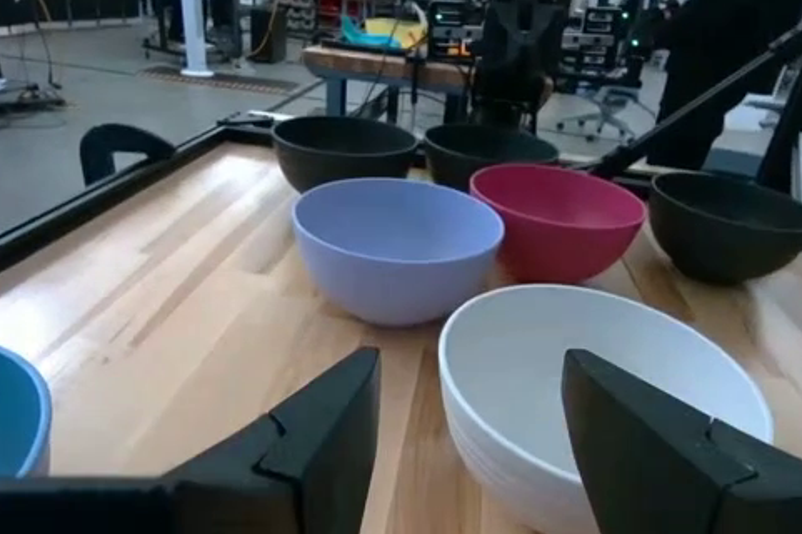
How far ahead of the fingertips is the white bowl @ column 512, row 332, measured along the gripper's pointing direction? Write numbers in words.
One hundred ninety millimetres.
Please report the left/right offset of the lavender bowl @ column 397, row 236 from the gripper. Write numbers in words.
Left by forty millimetres.
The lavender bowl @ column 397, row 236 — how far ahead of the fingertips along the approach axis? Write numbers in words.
Three hundred forty-four millimetres.
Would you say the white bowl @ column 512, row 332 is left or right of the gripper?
Right.
